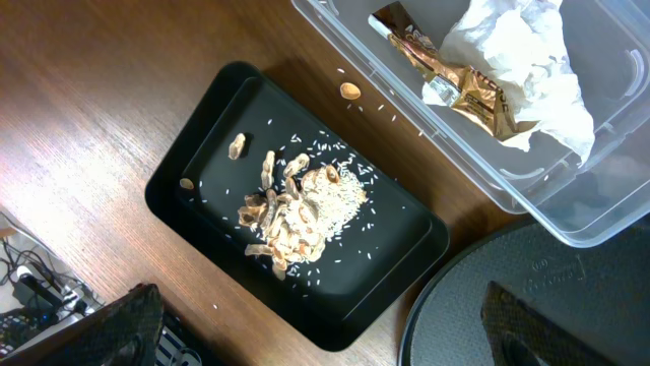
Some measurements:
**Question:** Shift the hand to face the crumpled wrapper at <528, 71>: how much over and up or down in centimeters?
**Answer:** Right by 17.1 centimeters and up by 3.6 centimeters

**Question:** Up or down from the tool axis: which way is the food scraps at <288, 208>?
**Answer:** Down

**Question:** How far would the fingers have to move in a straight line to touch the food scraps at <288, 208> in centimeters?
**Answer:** About 26.4 centimeters

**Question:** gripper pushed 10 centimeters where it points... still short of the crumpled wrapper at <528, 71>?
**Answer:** Yes

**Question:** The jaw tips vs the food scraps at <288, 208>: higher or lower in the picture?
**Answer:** Lower

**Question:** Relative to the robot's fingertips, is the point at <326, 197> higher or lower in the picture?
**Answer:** Higher

